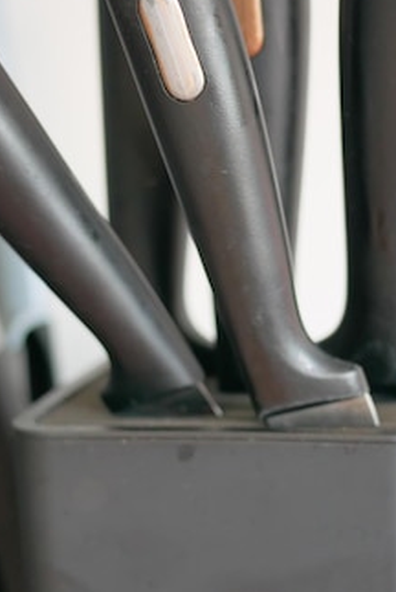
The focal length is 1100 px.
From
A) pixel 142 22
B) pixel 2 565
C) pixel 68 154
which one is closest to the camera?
pixel 142 22

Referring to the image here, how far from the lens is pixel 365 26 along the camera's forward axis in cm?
25

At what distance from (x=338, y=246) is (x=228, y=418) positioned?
169 mm

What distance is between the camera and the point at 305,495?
26 cm

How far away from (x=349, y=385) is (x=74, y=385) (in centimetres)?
9

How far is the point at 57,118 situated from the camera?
0.46m

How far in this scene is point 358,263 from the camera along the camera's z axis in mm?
284

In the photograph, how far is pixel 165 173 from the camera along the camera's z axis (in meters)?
0.30

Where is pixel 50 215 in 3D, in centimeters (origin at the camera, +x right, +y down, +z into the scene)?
(-3, -2, 25)

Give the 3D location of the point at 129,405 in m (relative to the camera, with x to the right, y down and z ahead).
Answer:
(-0.02, 0.03, 0.28)

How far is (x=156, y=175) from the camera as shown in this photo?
1.01ft

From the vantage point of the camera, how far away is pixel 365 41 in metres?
0.26

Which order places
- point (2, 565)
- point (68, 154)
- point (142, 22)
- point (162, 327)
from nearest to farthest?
point (142, 22) → point (162, 327) → point (2, 565) → point (68, 154)

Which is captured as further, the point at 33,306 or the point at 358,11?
the point at 33,306

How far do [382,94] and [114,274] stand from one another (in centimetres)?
8

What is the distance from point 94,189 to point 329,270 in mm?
105

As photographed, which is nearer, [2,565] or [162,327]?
[162,327]

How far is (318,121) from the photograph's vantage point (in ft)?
1.40

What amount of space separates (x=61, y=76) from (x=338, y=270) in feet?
0.45

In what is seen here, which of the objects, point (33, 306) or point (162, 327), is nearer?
point (162, 327)

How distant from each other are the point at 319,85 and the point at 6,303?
144mm

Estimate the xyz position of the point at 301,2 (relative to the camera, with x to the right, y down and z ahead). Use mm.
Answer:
(26, -73, 280)

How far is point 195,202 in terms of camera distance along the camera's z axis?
249 millimetres
